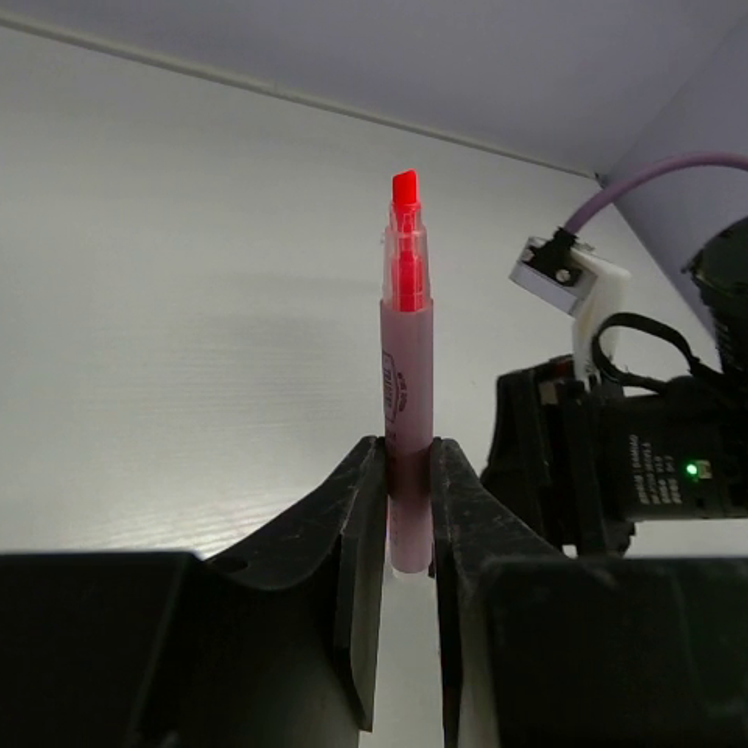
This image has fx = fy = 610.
[request] How wide should I open the fingers to get around the pink marker (centimeters)? Round it. Digits only.
[reply] 1
[request] From the camera, how far is the pink marker (centimeters)? Round it. Digits only.
[reply] 12
